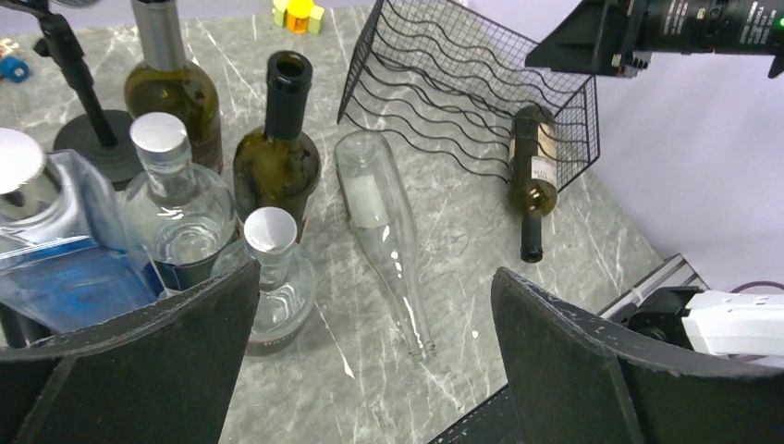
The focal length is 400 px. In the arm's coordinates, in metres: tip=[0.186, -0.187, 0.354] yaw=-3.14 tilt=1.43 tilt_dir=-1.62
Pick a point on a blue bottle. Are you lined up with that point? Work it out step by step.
Blue bottle: pixel (77, 275)
Where the gripper would land if lowered straight down: (279, 394)
Offset right in the image ≈ -0.130 m
Offset up in the image ≈ 0.018 m
Image right, in the arm's axes = (cos(yaw), sin(yaw)) = (cos(-3.14), sin(-3.14)) = (-1.000, -0.002)
Image up, in the arm's axes = (-sin(yaw), cos(yaw)) = (0.002, -1.000)
Move = offset right × image right + offset up × image up = -0.130 × (-1.000, -0.002) + 0.018 × (0.002, -1.000) = (0.130, -0.018) m
Target = tip + move = (0.186, -0.187) + (0.130, -0.018) = (0.316, -0.205) m
Distance to move = √(0.130² + (-0.018)²) = 0.131 m
Lined up (within 0.02 m)? 0.131 ≥ 0.02, so no
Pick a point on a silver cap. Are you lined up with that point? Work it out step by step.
Silver cap: pixel (159, 134)
Where the gripper would land if lowered straight down: (279, 394)
Offset right in the image ≈ -0.122 m
Offset up in the image ≈ 0.124 m
Image right, in the arm's axes = (cos(yaw), sin(yaw)) = (cos(-3.14), sin(-3.14)) = (-1.000, -0.002)
Image up, in the arm's axes = (-sin(yaw), cos(yaw)) = (0.002, -1.000)
Move = offset right × image right + offset up × image up = -0.122 × (-1.000, -0.002) + 0.124 × (0.002, -1.000) = (0.122, -0.124) m
Target = tip + move = (0.186, -0.187) + (0.122, -0.124) = (0.308, -0.311) m
Distance to move = √(0.122² + (-0.124)²) = 0.174 m
Lined up (within 0.02 m)? 0.174 ≥ 0.02, so no
